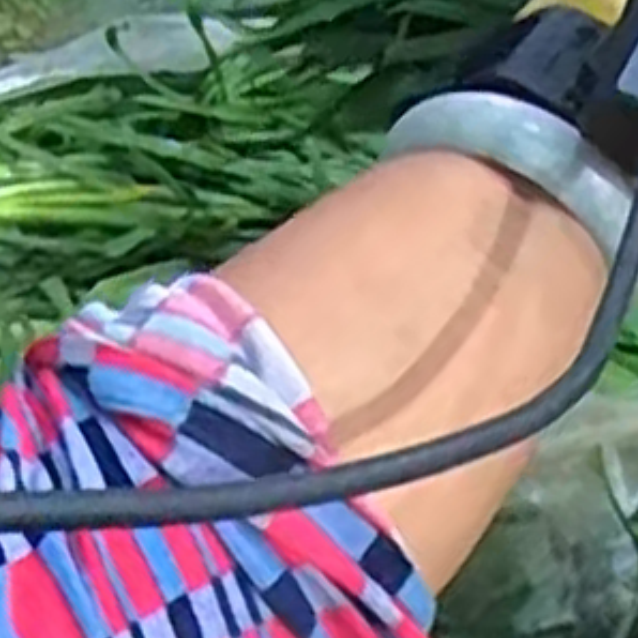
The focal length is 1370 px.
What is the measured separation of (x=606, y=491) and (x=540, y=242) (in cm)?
33.9

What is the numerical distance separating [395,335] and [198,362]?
1.70 inches

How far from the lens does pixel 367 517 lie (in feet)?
0.81

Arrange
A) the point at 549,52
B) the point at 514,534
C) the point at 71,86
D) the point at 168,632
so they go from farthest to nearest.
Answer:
1. the point at 71,86
2. the point at 514,534
3. the point at 549,52
4. the point at 168,632

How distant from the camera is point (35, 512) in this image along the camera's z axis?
0.521 feet

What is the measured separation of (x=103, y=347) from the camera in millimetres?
253

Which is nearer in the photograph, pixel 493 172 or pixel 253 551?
pixel 253 551

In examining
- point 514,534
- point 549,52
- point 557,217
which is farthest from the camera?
point 514,534

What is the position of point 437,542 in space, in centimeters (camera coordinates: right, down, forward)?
(2.3, 4.4, 27.2)

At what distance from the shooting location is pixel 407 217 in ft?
0.95

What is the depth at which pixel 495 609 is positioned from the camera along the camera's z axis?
1.941 ft

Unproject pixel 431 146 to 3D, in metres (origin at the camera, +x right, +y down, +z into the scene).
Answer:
(0.025, -0.039, 0.307)

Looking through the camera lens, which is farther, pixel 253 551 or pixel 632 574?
pixel 632 574

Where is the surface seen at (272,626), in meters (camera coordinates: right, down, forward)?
(-0.008, 0.053, 0.237)

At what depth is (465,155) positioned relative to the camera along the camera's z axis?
0.30 m

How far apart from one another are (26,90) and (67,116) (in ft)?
0.11

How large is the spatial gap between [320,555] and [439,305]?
0.202 feet

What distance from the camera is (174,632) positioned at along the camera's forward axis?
227 mm

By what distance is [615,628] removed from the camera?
2.098ft

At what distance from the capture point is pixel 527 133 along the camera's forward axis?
298 mm

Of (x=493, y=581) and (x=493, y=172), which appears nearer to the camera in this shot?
(x=493, y=172)

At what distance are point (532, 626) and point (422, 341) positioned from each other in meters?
0.36
